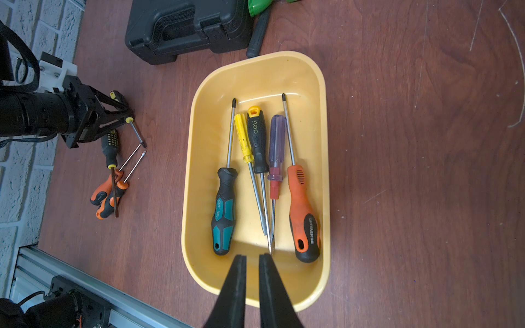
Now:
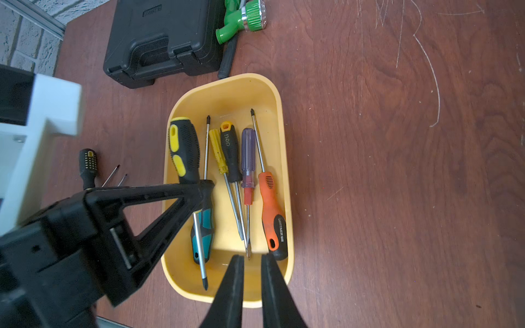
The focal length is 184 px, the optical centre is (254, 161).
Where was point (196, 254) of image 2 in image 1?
[216, 245]
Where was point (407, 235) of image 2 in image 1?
[461, 252]
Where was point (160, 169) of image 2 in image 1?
[181, 153]
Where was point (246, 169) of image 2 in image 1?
[274, 160]
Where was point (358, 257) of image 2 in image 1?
[397, 269]
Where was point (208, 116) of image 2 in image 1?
[234, 98]
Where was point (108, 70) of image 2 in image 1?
[130, 43]
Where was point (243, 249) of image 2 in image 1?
[265, 245]
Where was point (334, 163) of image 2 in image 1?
[376, 161]
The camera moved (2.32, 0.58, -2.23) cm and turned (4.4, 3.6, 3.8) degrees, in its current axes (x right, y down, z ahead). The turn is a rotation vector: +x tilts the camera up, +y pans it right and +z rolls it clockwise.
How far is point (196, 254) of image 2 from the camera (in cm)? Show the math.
Same point in image 1: (216, 245)
Lens distortion: small, but non-square pixels can throw off triangulation
Depth by eye ≈ 25.1 cm
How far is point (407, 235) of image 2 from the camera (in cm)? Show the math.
Same point in image 1: (461, 252)
Lens distortion: small, but non-square pixels can throw off triangulation
Depth by eye ≈ 20.7 cm
